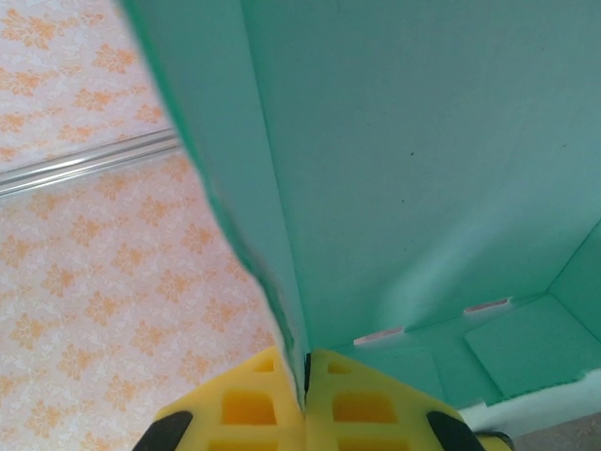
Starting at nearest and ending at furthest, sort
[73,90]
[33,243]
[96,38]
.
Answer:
1. [96,38]
2. [73,90]
3. [33,243]

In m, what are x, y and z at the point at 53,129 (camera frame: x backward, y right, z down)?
(-0.596, -0.385, -0.150)

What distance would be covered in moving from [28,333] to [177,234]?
0.29 metres

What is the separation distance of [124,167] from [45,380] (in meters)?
0.38

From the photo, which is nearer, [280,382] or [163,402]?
[280,382]

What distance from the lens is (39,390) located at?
24.51 inches

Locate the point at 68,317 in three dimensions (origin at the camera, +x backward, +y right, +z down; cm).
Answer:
(-65.0, -39.4, 15.5)

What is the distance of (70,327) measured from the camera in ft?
2.12

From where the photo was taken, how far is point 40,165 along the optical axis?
0.67m

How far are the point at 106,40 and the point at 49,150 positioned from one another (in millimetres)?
278

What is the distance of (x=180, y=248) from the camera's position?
68.5 centimetres

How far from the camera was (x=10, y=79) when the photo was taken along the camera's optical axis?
480 mm

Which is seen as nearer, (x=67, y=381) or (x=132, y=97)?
(x=132, y=97)

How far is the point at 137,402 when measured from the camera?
24.65 inches

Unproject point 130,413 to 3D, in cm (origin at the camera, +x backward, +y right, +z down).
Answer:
(-62.2, -27.7, 30.7)

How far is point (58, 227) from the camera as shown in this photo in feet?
2.23

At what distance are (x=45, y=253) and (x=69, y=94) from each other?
0.29 meters

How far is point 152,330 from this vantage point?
2.139 ft

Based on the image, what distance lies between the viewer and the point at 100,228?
684 millimetres

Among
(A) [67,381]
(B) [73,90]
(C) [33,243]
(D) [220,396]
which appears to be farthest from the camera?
(C) [33,243]

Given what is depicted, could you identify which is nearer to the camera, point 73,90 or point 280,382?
point 280,382

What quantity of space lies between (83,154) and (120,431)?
472mm

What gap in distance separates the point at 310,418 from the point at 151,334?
0.66m
